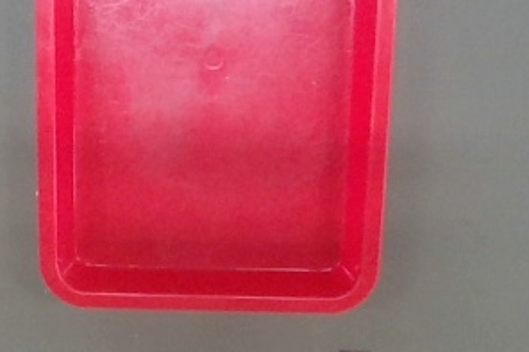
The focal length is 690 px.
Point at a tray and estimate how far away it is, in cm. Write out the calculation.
Pixel: (215, 6)
Endpoints: (38, 88), (388, 93)
Apparent size = √((388 − 38)² + (93 − 88)²) = 350 px
True size ≈ 26.3 cm
Depth = focal length × true size ÷ apparent size = 690 × 26.3 ÷ 350 = 51.8 cm
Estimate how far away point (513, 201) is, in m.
0.554
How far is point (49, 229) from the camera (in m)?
0.537
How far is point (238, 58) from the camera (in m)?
0.540
